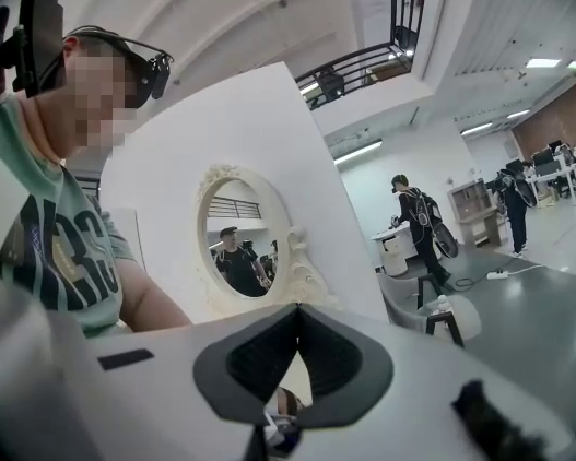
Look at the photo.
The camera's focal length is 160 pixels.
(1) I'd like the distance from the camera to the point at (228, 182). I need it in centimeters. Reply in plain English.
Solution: Relative to the camera, the point at (228, 182) sits at a depth of 76.7 cm.
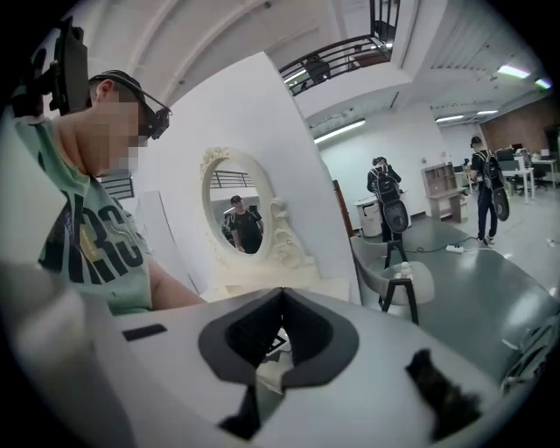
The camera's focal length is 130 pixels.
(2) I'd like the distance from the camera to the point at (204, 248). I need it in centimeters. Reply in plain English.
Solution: Relative to the camera, the point at (204, 248) sits at a depth of 97.3 cm.
